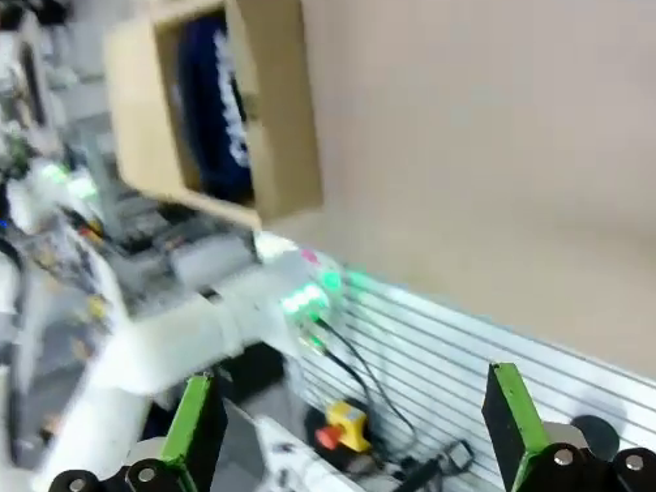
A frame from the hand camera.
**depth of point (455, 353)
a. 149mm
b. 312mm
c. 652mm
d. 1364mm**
c

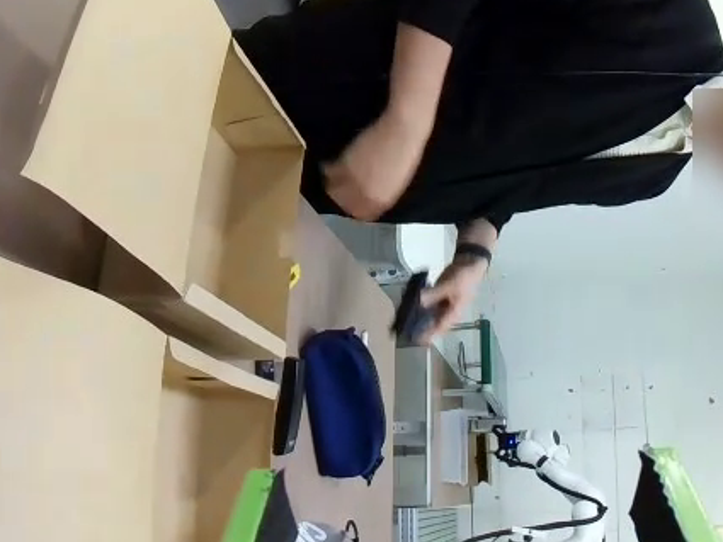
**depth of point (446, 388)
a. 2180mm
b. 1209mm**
a

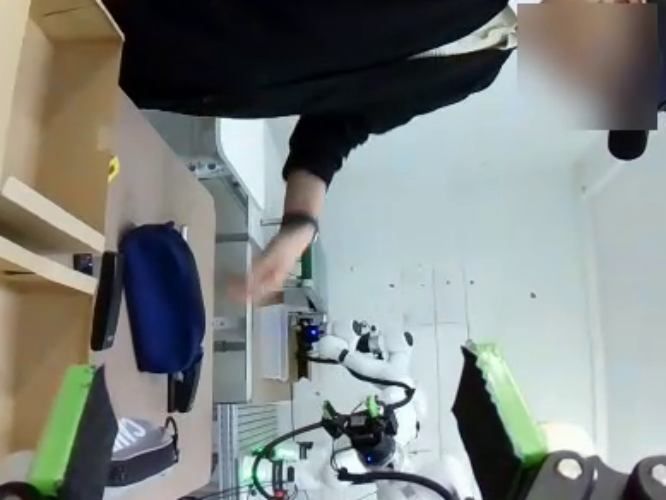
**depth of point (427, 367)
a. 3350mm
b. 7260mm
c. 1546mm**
a

